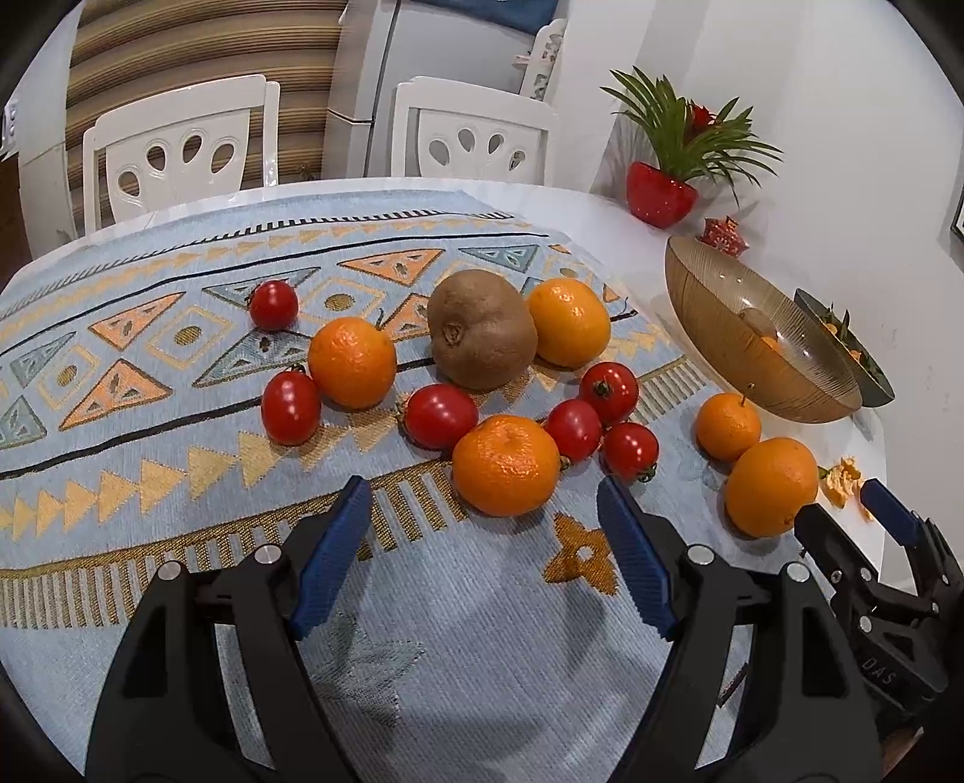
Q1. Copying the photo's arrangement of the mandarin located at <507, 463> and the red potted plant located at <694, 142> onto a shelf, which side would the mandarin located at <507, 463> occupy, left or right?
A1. left

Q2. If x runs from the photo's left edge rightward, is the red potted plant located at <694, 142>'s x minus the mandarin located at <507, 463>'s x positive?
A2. yes

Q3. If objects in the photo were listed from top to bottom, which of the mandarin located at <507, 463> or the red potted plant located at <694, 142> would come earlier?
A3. the red potted plant

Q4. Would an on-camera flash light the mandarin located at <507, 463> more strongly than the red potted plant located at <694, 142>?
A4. yes

